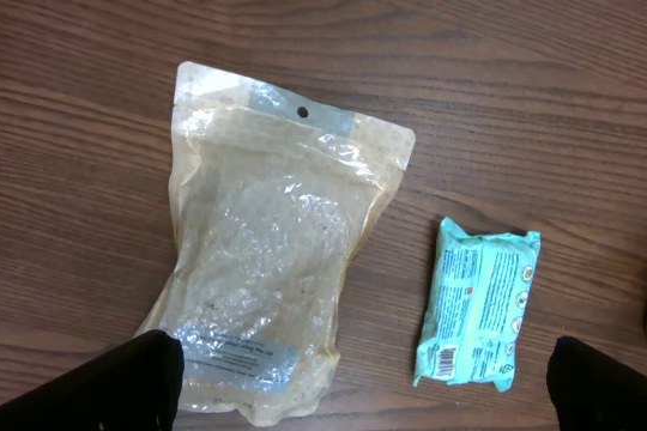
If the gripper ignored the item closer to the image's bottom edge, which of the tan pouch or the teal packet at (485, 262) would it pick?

the tan pouch

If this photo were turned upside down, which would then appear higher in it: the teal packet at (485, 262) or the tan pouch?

the teal packet

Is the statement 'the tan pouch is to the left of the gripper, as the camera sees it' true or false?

true

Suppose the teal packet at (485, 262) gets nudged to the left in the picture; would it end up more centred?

yes

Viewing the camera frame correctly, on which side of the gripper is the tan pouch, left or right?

left

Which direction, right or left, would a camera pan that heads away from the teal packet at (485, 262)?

left

